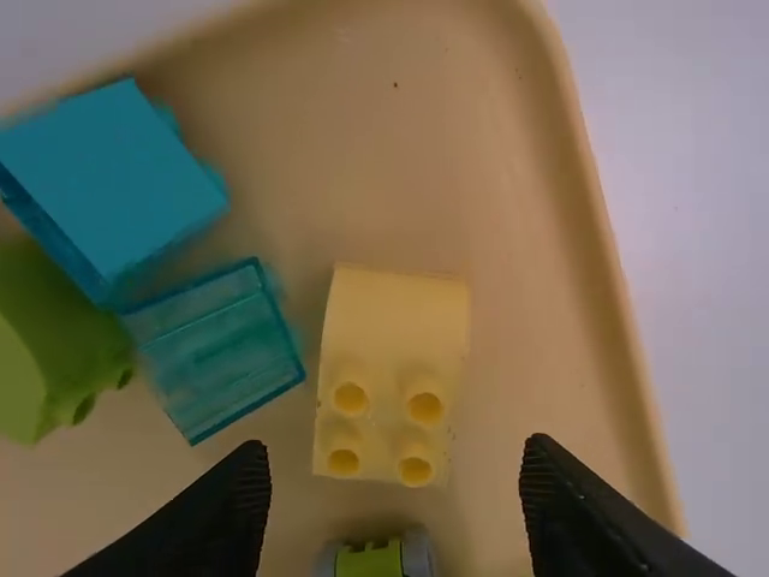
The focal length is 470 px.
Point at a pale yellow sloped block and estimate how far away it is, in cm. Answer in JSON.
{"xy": [394, 326], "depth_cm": 10.4}
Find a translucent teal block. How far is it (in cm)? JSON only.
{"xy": [216, 350], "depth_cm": 10.6}
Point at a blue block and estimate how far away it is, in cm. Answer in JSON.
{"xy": [114, 180], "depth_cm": 8.9}
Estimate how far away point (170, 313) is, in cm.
10.2
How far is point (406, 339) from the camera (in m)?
0.104
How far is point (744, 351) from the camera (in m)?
0.124
